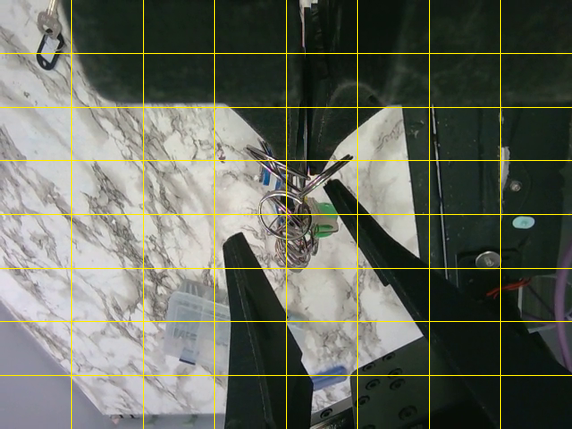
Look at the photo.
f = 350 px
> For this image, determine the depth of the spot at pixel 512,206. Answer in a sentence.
Along the camera's viewing axis, the spot at pixel 512,206 is 395mm out.
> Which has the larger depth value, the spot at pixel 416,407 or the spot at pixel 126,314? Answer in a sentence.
Given the spot at pixel 416,407 and the spot at pixel 126,314, the farther one from the lens is the spot at pixel 126,314.
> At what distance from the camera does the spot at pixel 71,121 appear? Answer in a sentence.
The spot at pixel 71,121 appears at a camera distance of 421mm.
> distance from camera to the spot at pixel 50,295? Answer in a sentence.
From where the picture was taken, the spot at pixel 50,295 is about 592mm away.
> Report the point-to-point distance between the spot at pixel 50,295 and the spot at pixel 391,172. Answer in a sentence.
A string stretched from the spot at pixel 50,295 to the spot at pixel 391,172 would measure 586mm.
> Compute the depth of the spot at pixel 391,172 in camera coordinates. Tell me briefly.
The camera depth at the spot at pixel 391,172 is 398mm.
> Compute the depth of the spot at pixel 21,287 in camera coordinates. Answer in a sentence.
The photo places the spot at pixel 21,287 at a depth of 594mm.
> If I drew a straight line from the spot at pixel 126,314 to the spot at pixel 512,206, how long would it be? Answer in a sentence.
The straight-line distance between the spot at pixel 126,314 and the spot at pixel 512,206 is 588mm.
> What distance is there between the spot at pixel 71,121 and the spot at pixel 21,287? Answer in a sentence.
In the real scene, the spot at pixel 71,121 and the spot at pixel 21,287 are separated by 351mm, point to point.
